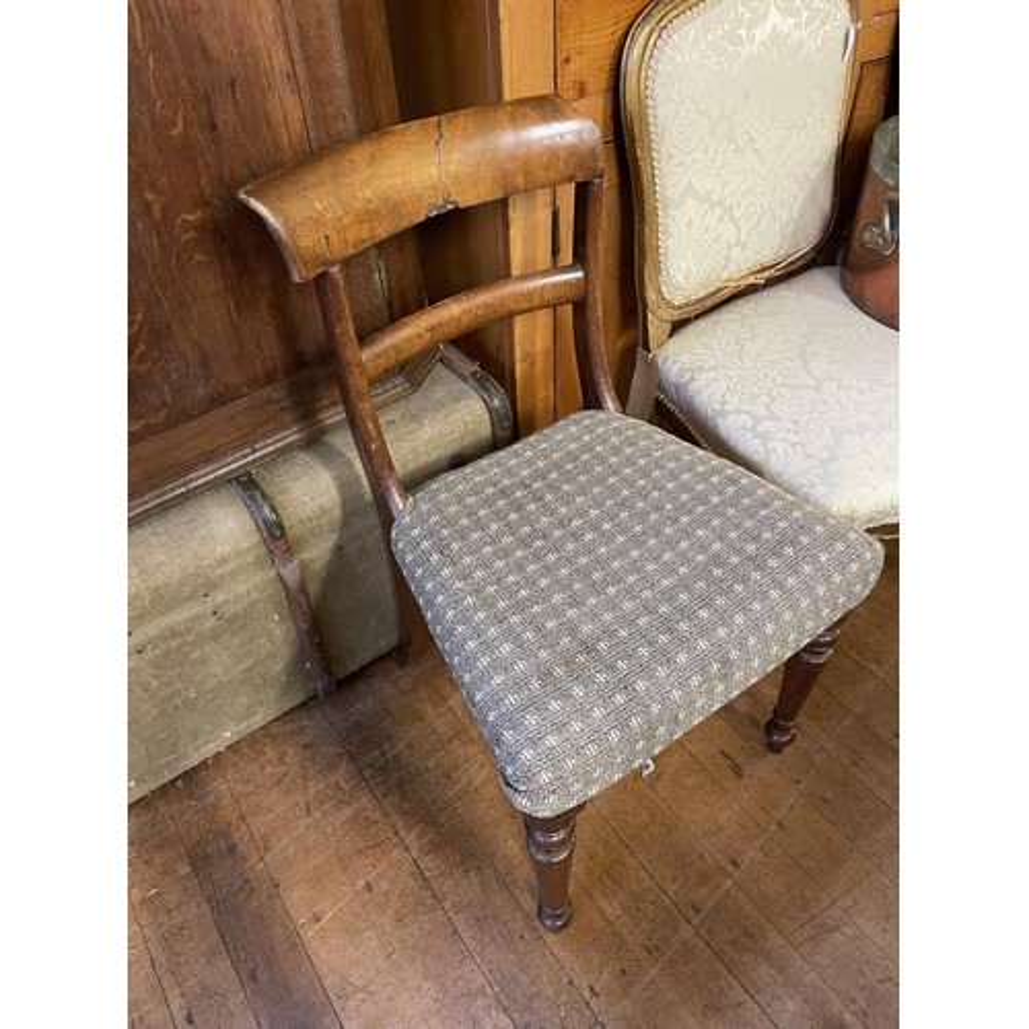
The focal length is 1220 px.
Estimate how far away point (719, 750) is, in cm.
162.4
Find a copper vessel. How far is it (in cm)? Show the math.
Pixel: (877, 231)
Edge pixels: (871, 315), (890, 118)
Span in pixels = sqrt((890 - 871)^2 + (315 - 118)^2) = 198 px
Real span: about 25.7 cm
Distance from the camera = focal length * real span / span in pixels = 1220 * 25.7 / 198 = 158.4 cm
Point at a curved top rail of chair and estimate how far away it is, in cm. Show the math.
Pixel: (420, 184)
Edge pixels: (268, 221), (593, 126)
Span in pixels = sqrt((593 - 268)^2 + (221 - 126)^2) = 339 px
Real span: about 35.6 cm
Distance from the camera = focal length * real span / span in pixels = 1220 * 35.6 / 339 = 128.1 cm
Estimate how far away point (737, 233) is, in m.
1.593
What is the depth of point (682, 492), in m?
1.369
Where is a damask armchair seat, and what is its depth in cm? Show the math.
Pixel: (795, 394)
Edge pixels: (706, 315), (898, 497)
Span in pixels = sqrt((898 - 706)^2 + (497 - 315)^2) = 265 px
Real span: about 32.9 cm
Distance from the camera = focal length * real span / span in pixels = 1220 * 32.9 / 265 = 151.5 cm
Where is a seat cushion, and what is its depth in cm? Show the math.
Pixel: (614, 593)
Edge pixels: (429, 626), (881, 548)
Span in pixels = sqrt((881 - 429)^2 + (626 - 548)^2) = 459 px
Real span: about 48.3 cm
Distance from the camera = focal length * real span / span in pixels = 1220 * 48.3 / 459 = 128.4 cm
